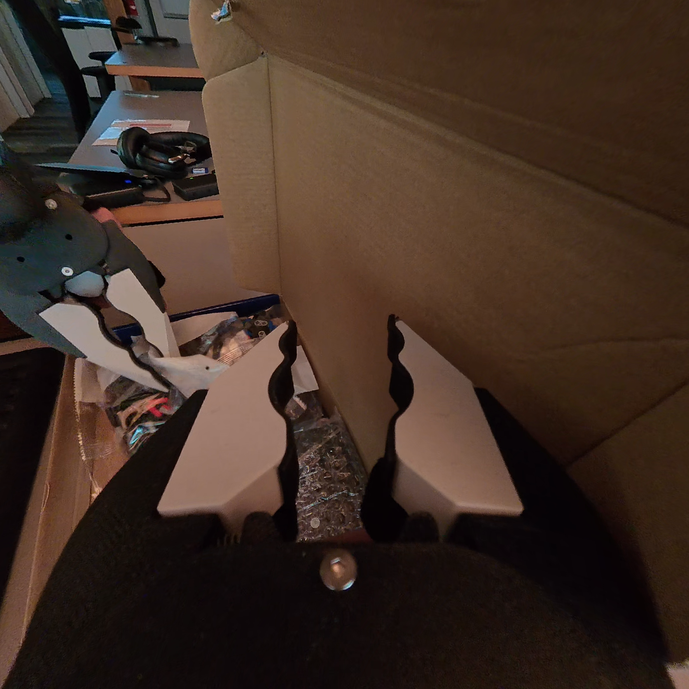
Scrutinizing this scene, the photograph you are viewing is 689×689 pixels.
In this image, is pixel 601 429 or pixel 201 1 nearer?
pixel 601 429

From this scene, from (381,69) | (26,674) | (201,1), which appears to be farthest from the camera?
(201,1)

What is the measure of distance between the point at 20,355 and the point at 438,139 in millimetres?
469

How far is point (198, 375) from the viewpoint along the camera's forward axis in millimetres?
248

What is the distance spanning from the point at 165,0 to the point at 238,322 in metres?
7.279

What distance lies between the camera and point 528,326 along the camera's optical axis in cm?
9.3

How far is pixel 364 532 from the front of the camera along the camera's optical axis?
0.759 feet

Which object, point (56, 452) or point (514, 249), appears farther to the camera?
point (56, 452)

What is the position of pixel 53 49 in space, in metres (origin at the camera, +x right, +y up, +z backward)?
(-1.396, 1.409, -1.534)

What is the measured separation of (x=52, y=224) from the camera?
20.7cm

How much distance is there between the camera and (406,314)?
0.154 meters

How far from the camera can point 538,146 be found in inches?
2.85

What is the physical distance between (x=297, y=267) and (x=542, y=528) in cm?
27.8

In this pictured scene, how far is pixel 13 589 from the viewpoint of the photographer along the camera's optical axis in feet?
0.728

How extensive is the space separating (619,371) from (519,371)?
29 millimetres

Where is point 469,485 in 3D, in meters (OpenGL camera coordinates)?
(0.026, -0.030, -0.066)

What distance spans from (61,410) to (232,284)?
280mm

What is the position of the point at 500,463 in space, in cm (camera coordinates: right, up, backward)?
(3.5, -2.7, -7.0)

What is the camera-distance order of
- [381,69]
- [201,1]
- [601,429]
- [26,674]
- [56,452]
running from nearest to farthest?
[26,674] < [601,429] < [381,69] < [201,1] < [56,452]

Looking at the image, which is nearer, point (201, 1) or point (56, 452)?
point (201, 1)

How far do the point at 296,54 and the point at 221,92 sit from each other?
0.095 metres

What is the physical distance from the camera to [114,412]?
29.6cm

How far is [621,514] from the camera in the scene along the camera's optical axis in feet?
0.227
